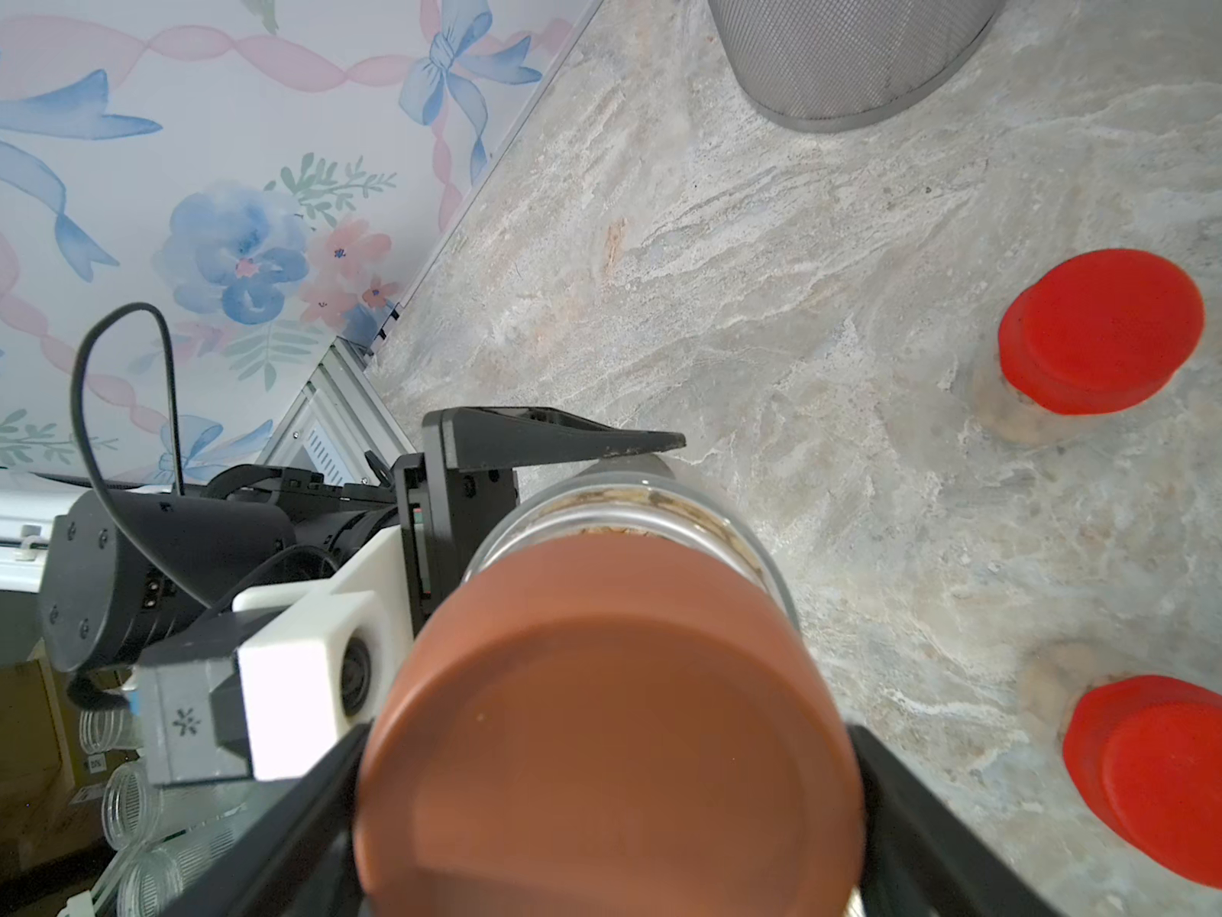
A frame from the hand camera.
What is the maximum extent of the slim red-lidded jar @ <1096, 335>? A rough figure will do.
I'd put the slim red-lidded jar @ <1096, 335> at 14 centimetres.

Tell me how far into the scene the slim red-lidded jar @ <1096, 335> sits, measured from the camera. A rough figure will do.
Roughly 24 centimetres.

